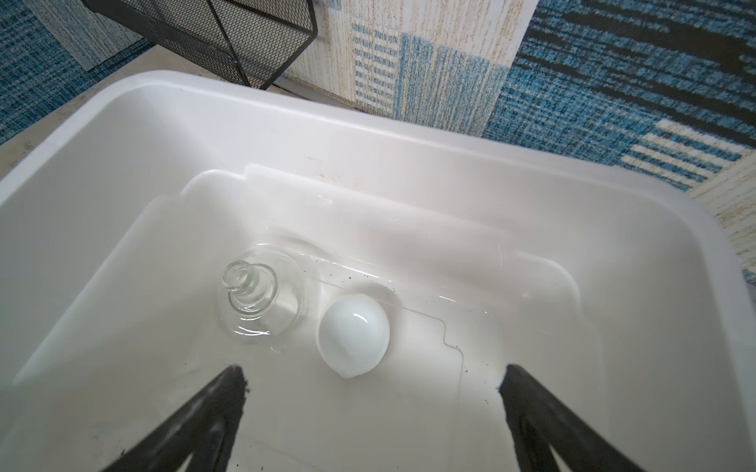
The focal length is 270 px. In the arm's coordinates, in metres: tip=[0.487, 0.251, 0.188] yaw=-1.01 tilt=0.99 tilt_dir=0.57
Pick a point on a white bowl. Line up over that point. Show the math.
White bowl: pixel (353, 341)
Where the gripper would land: (373, 392)
Gap right in the image ≈ -0.019 m
Gap up in the image ≈ 0.039 m
Image right, in the arm's axes = (cos(yaw), sin(yaw)) = (cos(-1.01), sin(-1.01)) = (0.532, -0.847)
Image up, in the arm's axes = (-sin(yaw), cos(yaw)) = (0.847, 0.532)
Move = gap right · image right + gap up · image up = -0.019 · (0.532, -0.847) + 0.039 · (0.847, 0.532) = (0.023, 0.037) m
Goal = tip + move = (0.487, 0.251) + (0.023, 0.037) = (0.510, 0.288) m
Length of the move = √(0.023² + 0.037²) = 0.044 m
Lined up already (within 0.02 m)? 0.044 ≥ 0.02, so no
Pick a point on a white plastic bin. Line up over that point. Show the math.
White plastic bin: pixel (408, 135)
Where the gripper would land: (373, 392)
Gap right in the image ≈ 0.020 m
Gap up in the image ≈ 0.109 m
Image right, in the arm's axes = (cos(yaw), sin(yaw)) = (cos(-1.01), sin(-1.01)) = (0.532, -0.847)
Image up, in the arm's axes = (-sin(yaw), cos(yaw)) = (0.847, 0.532)
Move = gap right · image right + gap up · image up = 0.020 · (0.532, -0.847) + 0.109 · (0.847, 0.532) = (0.103, 0.041) m
Goal = tip + move = (0.487, 0.251) + (0.103, 0.041) = (0.590, 0.292) m
Length of the move = √(0.103² + 0.041²) = 0.111 m
Lined up already (within 0.02 m)? 0.111 ≥ 0.02, so no
